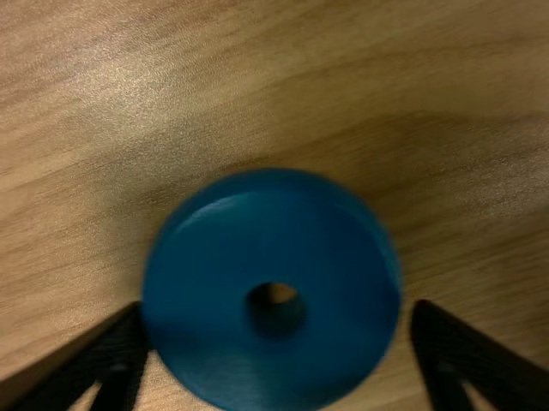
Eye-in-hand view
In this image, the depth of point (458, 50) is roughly 8.7 cm.
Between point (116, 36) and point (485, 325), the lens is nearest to point (116, 36).
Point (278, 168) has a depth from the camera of 9.3 cm.
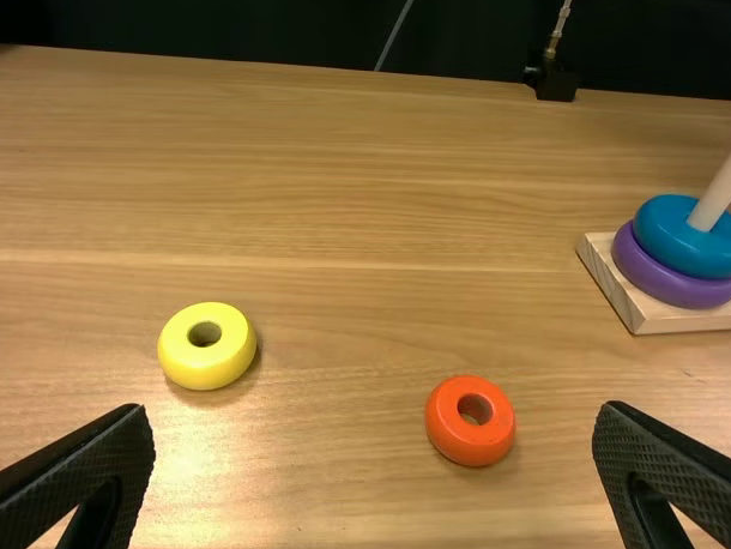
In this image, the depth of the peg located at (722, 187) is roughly 26.0 cm.
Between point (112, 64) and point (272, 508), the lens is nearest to point (272, 508).
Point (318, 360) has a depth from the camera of 25.5 cm.
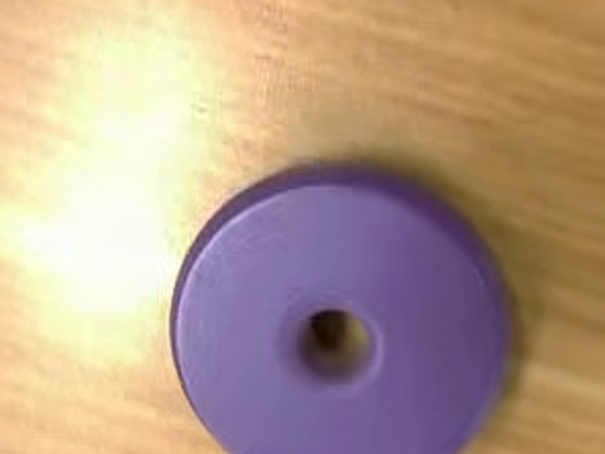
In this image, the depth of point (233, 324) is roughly 17.9 cm.
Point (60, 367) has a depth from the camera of 21.2 cm.
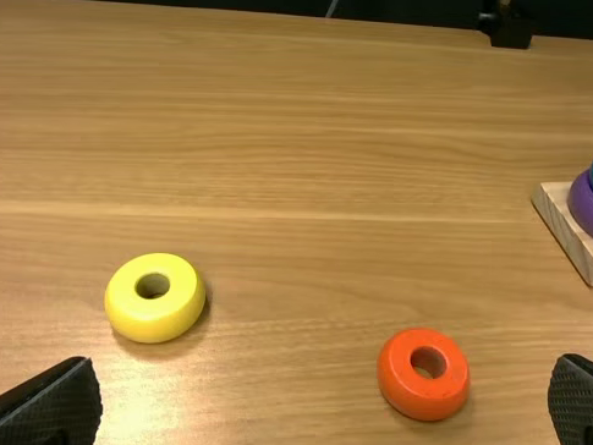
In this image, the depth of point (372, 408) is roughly 21.9 cm.
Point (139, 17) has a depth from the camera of 52.8 cm.
